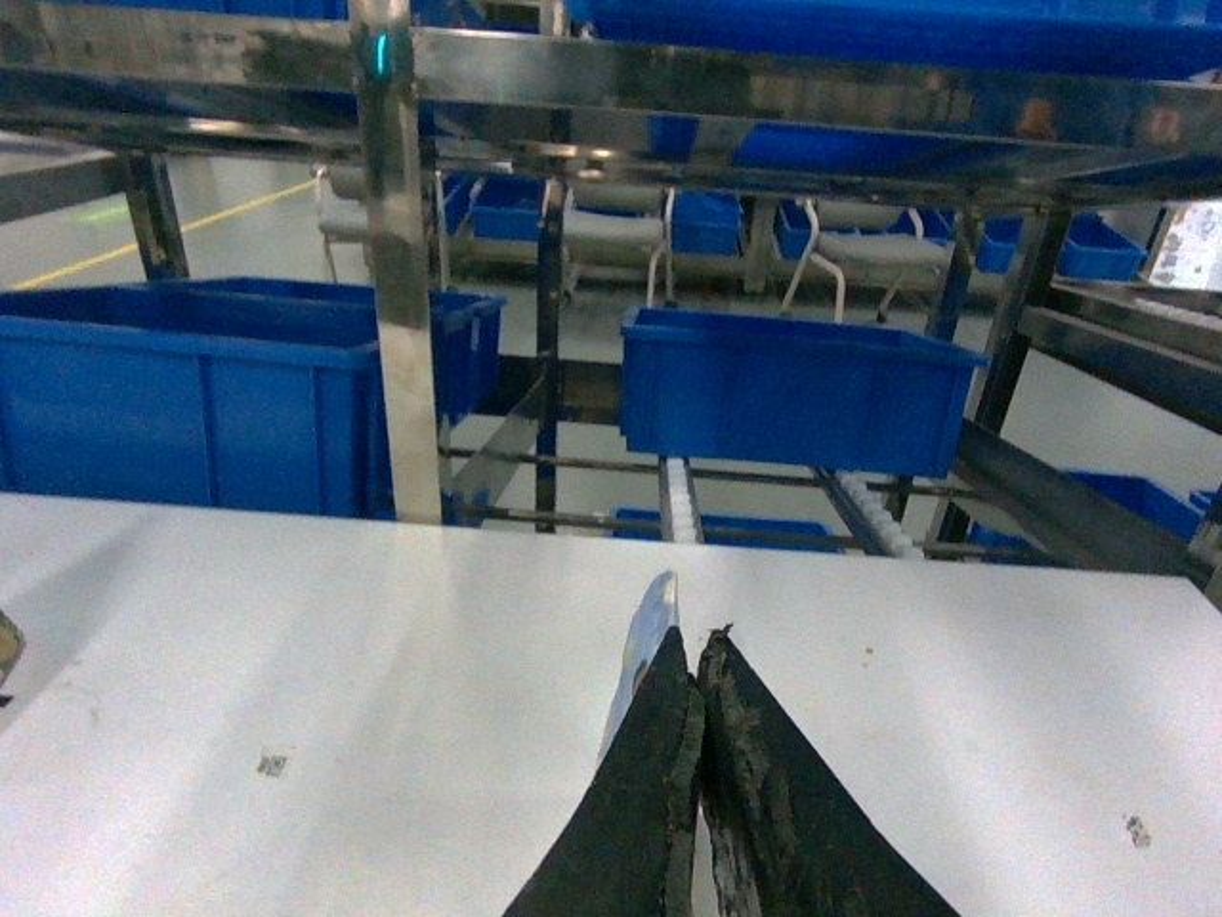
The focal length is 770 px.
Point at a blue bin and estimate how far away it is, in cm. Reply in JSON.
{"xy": [718, 386], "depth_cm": 100.9}
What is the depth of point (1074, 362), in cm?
105.9
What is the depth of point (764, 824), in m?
0.069
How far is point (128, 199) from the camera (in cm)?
120.5
